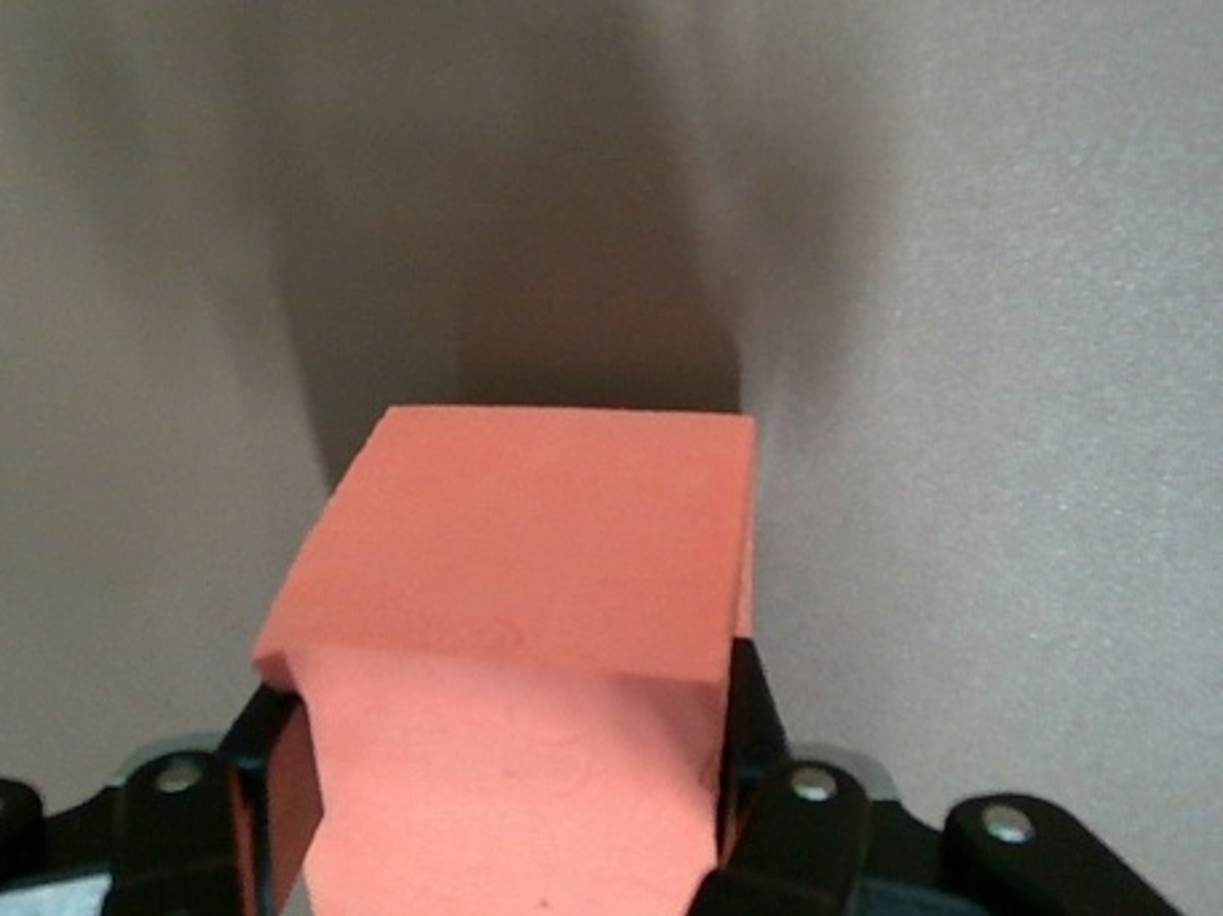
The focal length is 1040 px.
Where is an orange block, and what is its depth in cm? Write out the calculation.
Pixel: (512, 603)
Endpoints: (262, 672), (727, 692)
Apparent span = sqrt((727 - 262)**2 + (692 - 672)**2) = 465 px
Physical span ~ 5.8 cm
Depth = focal length * physical span / apparent span = 1040 * 5.8 / 465 = 13.0 cm
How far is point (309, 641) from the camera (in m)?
0.126
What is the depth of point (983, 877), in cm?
10.1
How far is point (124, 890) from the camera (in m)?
0.089
